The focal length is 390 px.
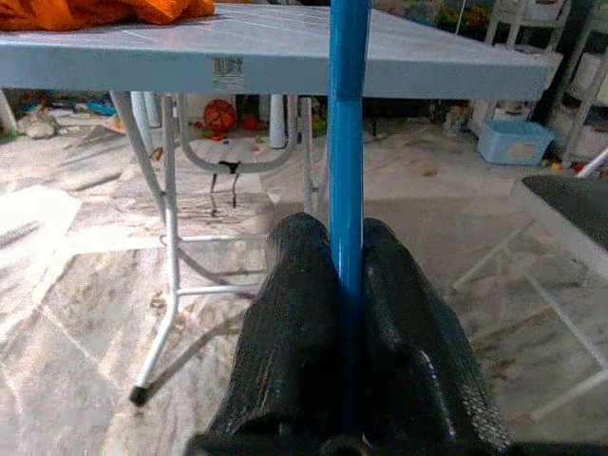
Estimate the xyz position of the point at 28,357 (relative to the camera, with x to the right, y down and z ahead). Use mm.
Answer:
(-665, 326, 929)

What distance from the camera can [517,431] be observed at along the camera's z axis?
83.0cm

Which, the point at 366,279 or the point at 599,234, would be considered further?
the point at 599,234

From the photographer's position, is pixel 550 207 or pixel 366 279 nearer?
pixel 366 279

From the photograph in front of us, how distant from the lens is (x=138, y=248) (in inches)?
50.90

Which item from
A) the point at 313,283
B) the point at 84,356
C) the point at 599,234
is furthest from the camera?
the point at 84,356

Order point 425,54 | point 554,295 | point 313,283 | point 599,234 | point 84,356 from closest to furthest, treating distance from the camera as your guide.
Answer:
point 313,283 → point 425,54 → point 599,234 → point 84,356 → point 554,295

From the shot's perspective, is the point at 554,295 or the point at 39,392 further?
the point at 554,295

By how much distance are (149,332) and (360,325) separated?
1.057 m

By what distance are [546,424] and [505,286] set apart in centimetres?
46.1

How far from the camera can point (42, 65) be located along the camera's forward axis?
0.358 metres

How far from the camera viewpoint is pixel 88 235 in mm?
1343

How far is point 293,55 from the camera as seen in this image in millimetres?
385

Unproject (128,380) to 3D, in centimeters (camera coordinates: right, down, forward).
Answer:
(-40.4, 36.5, 88.8)

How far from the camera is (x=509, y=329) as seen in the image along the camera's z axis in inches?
42.24

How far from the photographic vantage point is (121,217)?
1.445m

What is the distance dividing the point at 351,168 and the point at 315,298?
30mm

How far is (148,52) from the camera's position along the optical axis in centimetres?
36.5

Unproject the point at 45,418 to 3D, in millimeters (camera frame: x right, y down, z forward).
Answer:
(-545, 413, 813)

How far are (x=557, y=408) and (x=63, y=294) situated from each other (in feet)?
4.306

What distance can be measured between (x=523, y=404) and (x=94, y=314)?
3.629ft

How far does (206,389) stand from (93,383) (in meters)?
0.261

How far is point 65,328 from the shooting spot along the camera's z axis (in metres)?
1.005
